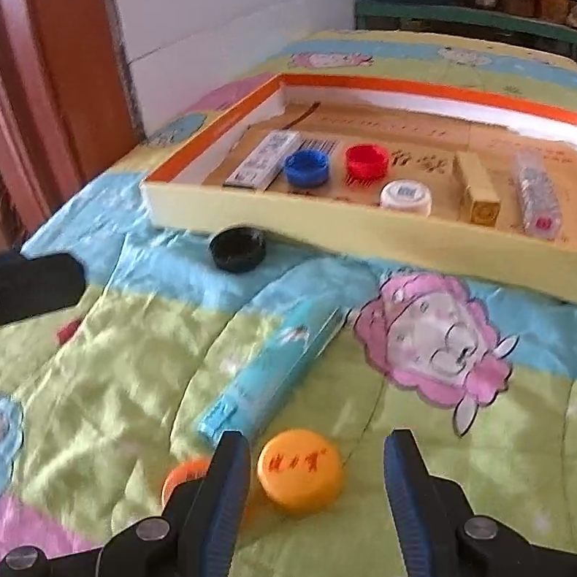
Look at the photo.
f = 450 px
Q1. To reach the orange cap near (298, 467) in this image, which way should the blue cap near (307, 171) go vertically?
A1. Down.

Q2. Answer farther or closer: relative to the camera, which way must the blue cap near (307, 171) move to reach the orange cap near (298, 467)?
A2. Closer.

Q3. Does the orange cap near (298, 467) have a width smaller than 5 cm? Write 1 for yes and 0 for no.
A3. 1

